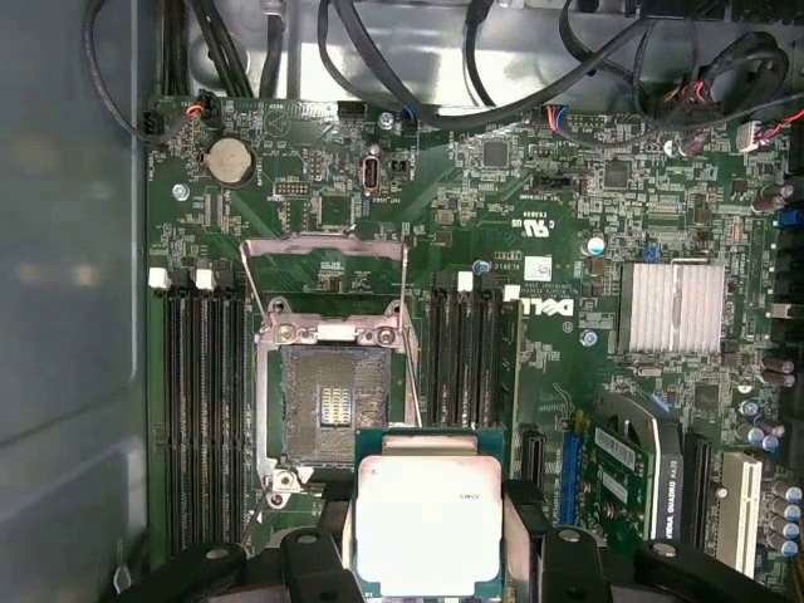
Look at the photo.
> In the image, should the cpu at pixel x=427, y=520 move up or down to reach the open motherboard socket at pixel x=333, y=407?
up
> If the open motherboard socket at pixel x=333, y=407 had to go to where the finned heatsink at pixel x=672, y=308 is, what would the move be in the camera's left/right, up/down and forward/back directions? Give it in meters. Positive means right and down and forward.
(+0.161, -0.048, -0.005)
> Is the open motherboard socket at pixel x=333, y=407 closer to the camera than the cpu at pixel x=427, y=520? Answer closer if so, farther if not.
farther
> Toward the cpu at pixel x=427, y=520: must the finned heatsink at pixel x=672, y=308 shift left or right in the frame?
left
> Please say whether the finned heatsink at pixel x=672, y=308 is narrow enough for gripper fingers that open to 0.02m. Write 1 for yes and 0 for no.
0
